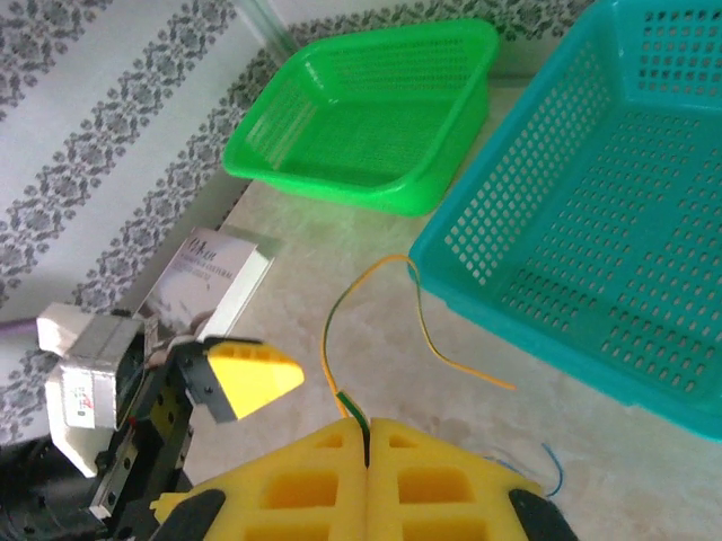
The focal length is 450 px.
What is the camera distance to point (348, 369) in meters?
0.487

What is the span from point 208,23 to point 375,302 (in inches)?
21.62

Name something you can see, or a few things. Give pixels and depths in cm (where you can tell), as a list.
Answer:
- single yellow cable (367,273)
- teal basket (587,215): 43.1 cm

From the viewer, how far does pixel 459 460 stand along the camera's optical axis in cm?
7.2

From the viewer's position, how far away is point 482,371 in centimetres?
41.3

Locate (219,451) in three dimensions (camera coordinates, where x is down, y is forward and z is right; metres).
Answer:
(0.206, 0.516, -0.166)

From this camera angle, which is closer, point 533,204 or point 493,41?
point 533,204

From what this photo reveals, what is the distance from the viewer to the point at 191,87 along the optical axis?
720 millimetres

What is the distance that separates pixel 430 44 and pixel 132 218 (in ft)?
1.703

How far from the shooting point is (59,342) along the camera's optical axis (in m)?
0.214

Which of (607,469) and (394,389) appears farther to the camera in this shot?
(394,389)

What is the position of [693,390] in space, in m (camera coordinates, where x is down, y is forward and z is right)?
(0.085, 0.325, 0.246)

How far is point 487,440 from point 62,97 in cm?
67.9

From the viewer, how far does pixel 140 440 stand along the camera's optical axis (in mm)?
242

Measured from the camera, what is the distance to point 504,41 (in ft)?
1.875

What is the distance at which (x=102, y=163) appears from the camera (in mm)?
655

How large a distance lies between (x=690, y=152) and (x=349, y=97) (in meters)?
0.491
